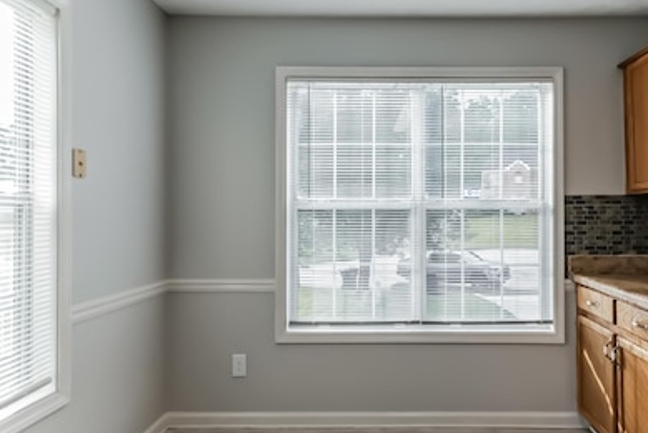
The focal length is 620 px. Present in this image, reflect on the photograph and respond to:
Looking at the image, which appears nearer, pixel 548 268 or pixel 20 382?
pixel 20 382

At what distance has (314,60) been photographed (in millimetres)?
3553

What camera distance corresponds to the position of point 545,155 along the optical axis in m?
3.45

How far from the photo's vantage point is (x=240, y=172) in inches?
142

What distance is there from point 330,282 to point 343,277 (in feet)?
0.27

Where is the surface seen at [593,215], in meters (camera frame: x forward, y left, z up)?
(3.41, -1.54, 0.00)

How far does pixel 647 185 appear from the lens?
122 inches

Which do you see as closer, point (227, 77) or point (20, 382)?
point (20, 382)

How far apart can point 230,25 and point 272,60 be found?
31 cm

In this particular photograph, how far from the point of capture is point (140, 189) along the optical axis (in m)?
3.30

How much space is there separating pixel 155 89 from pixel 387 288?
1.68m

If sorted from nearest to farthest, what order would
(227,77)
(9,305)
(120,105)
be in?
(9,305) → (120,105) → (227,77)

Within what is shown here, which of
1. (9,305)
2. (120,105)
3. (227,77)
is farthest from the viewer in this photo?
(227,77)

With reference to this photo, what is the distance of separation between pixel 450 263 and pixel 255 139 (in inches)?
51.9

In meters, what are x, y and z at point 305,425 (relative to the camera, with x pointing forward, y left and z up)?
(3.56, 0.09, -1.18)

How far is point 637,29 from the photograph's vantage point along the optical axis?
3370 millimetres

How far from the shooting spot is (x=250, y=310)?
3612 mm

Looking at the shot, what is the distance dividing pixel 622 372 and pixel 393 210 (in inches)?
57.8

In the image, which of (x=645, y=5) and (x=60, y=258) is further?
(x=645, y=5)

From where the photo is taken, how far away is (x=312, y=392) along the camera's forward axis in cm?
357

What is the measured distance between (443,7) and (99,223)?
6.66 feet

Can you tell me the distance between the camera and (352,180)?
3553 millimetres

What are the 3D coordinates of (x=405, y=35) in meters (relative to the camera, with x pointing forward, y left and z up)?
(3.50, -0.47, 1.03)
